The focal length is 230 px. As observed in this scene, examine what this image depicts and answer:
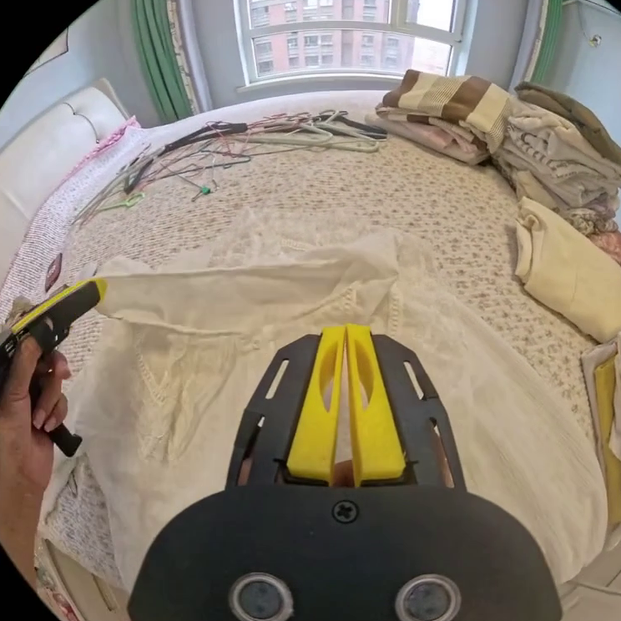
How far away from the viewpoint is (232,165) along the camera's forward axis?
59.6 centimetres

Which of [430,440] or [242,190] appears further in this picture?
[242,190]

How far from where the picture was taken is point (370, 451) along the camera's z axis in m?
0.059

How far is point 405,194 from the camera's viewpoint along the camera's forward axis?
443 millimetres

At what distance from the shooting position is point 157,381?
268mm

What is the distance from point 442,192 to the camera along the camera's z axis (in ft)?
1.440

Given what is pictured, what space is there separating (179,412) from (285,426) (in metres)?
0.251

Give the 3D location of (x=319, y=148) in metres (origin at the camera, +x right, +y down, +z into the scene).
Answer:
(0.010, -0.455, 0.581)

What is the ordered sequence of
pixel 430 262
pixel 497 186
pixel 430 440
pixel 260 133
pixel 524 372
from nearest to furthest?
pixel 430 440 < pixel 524 372 < pixel 430 262 < pixel 497 186 < pixel 260 133

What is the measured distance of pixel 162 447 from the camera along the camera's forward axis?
228 millimetres

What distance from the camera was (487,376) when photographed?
223 millimetres

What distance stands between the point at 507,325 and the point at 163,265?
60.2cm

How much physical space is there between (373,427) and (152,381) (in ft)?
1.025

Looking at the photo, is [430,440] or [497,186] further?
[497,186]

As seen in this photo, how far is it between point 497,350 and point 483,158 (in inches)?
23.58

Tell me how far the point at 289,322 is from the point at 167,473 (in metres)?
0.249

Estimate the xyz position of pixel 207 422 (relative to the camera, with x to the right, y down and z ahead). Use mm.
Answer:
(-124, 126, 242)

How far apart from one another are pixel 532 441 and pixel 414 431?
0.288m

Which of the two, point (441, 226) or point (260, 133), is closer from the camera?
point (441, 226)

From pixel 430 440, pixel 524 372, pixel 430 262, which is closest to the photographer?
pixel 430 440

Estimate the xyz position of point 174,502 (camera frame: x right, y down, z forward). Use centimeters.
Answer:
(-17.2, 21.6, 19.4)

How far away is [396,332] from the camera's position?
0.860 ft

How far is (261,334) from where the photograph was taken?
0.298m
